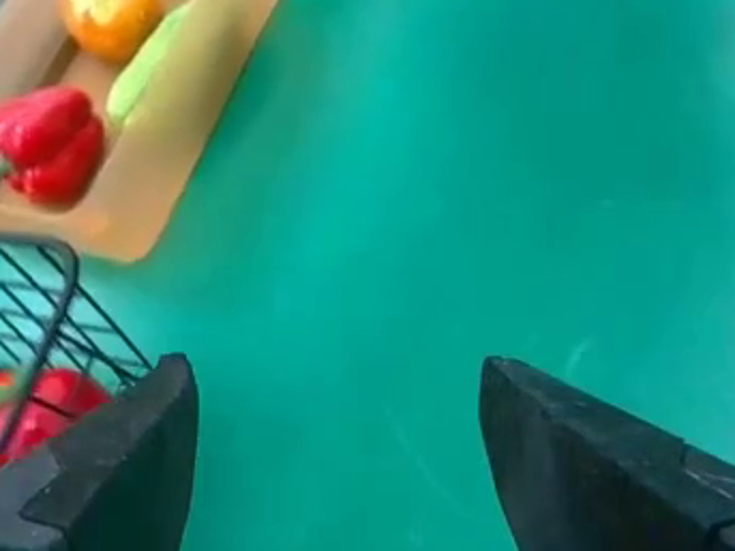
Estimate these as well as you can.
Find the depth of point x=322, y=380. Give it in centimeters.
33.0 cm
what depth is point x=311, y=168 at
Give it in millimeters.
392 mm
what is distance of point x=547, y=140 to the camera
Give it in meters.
0.352 m
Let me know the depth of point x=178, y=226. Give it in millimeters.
405 mm
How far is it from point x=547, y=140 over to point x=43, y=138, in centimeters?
29.2 cm
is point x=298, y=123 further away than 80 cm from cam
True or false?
false
